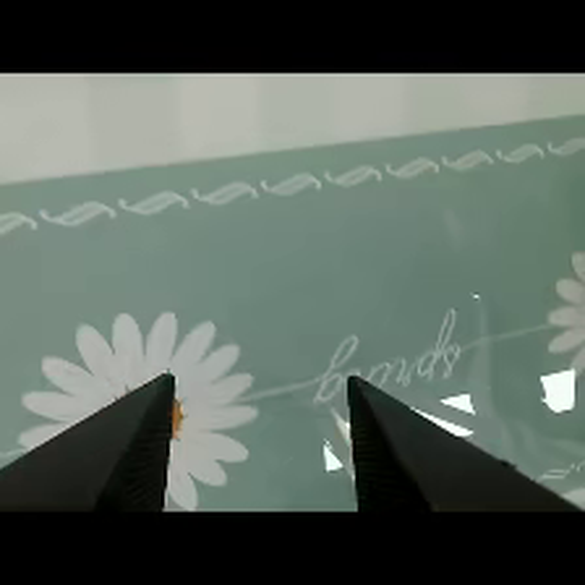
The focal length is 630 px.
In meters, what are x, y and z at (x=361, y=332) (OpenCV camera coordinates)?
(0.051, 0.017, 0.356)

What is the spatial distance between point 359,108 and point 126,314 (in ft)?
0.52

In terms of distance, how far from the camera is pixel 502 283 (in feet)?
1.25

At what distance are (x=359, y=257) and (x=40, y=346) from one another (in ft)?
0.56

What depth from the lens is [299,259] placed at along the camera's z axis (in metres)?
0.33

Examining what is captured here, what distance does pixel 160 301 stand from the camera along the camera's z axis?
12.30 inches

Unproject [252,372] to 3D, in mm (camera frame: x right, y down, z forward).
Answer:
(-11, 37, 339)

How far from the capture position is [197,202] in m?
0.31

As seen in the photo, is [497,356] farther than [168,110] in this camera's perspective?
Yes

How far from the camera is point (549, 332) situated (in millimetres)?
403

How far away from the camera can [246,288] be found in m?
0.33

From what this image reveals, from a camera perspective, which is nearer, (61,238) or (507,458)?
(61,238)

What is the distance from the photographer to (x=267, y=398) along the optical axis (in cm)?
34.6

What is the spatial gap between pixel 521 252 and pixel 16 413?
0.971ft

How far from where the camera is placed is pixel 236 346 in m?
0.33

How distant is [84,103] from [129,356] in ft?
0.40

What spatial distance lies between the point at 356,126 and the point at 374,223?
0.05m

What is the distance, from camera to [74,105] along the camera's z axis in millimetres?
277

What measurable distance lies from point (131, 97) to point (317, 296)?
138mm

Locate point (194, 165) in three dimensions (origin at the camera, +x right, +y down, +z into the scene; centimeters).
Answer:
(-3.7, -6.6, 30.1)
